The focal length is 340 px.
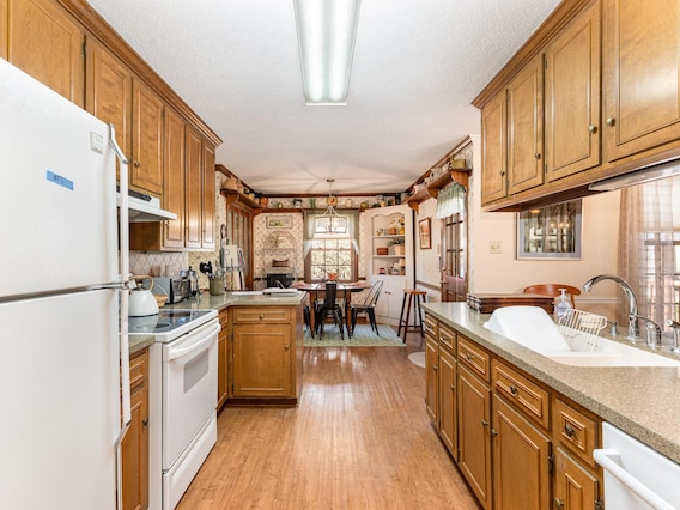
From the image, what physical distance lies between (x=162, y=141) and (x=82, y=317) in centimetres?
188

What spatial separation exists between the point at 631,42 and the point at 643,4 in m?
0.12

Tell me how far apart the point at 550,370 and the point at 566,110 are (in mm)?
1239

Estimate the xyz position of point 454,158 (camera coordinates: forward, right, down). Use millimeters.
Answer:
(3874, 1285, -1087)

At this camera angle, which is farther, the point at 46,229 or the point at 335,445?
the point at 335,445

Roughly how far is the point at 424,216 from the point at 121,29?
4591mm

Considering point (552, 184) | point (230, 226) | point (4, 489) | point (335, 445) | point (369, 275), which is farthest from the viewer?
point (369, 275)

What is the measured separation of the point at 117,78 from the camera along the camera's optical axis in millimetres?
1917

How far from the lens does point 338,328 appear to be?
5927 millimetres

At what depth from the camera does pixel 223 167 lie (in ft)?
14.9

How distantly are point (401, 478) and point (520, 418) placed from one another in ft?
3.34

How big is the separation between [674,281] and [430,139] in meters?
2.58

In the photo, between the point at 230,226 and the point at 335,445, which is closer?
the point at 335,445

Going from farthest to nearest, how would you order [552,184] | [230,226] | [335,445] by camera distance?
[230,226]
[335,445]
[552,184]

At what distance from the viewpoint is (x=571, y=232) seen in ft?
11.1

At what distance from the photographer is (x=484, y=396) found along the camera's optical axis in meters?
1.62

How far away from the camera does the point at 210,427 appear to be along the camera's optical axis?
2237 millimetres

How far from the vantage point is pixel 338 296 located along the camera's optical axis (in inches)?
242

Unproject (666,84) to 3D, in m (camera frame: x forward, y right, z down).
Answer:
(1.16, 1.08, -0.56)

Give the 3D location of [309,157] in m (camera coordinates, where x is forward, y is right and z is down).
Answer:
(4.15, -0.38, -1.19)

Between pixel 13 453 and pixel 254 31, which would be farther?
pixel 254 31

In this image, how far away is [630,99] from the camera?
1.30 metres

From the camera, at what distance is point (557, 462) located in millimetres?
1110
